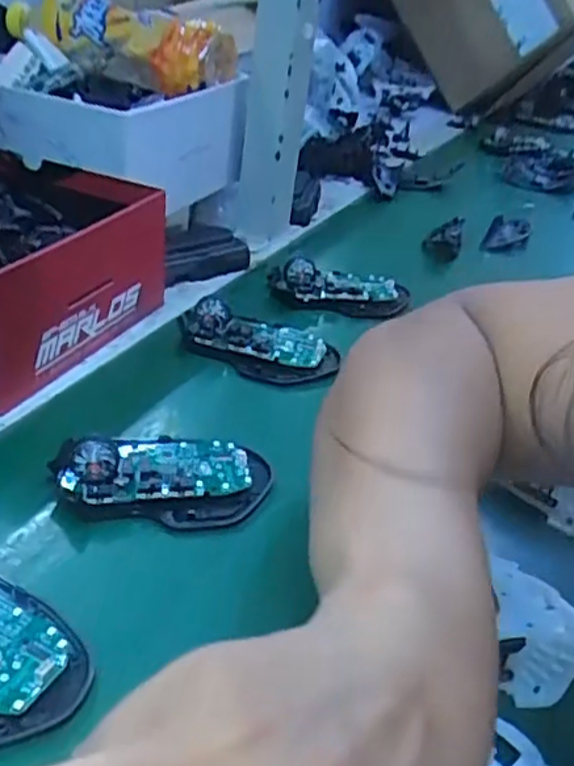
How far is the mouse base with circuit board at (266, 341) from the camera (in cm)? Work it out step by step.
Endpoints: (179, 317), (334, 375)
Actual span: about 11.6 cm
Span in pixels = sqrt((334 - 179)^2 + (375 - 317)^2) = 165 px
Focal length: about 750 px
Distance from the camera = focal length * actual span / span in pixels = 750 * 11.6 / 165 = 52.7 cm
